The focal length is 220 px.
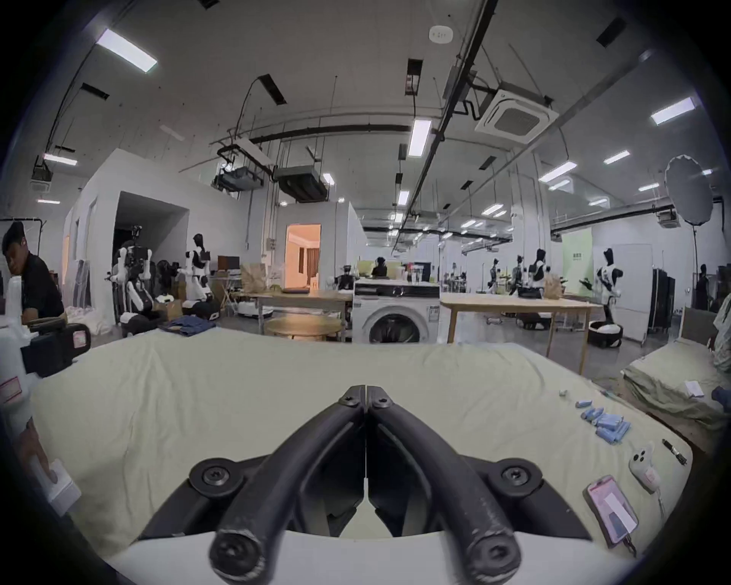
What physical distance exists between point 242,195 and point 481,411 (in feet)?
24.020

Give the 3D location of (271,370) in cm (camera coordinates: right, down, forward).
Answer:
(-31.5, 25.9, 65.3)

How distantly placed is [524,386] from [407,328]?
0.983 metres

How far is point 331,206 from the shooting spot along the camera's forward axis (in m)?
6.270

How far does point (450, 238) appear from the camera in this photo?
7.816 m

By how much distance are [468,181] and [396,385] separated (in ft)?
32.751

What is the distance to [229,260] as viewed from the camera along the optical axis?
4.881 meters

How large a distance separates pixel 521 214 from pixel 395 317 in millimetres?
6319

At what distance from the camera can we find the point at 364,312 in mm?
1427

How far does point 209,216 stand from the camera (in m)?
4.342

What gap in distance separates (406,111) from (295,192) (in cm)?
361.6

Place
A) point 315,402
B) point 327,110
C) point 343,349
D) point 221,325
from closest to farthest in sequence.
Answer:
point 315,402 < point 343,349 < point 221,325 < point 327,110

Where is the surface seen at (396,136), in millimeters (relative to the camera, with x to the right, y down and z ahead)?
(950, -4767, 5450)

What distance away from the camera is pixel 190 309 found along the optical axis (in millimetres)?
2915

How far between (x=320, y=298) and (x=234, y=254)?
5257mm

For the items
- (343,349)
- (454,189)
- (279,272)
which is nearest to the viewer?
(343,349)

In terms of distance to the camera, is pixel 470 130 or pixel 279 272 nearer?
pixel 279 272

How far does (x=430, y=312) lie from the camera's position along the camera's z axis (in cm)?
139.8

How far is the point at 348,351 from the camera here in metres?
0.900

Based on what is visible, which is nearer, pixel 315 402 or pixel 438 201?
pixel 315 402

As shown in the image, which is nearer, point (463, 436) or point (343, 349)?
point (463, 436)

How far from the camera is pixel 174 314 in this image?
2.341 m

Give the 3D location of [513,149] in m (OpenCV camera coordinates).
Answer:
(4.723, -4.567, 4.810)
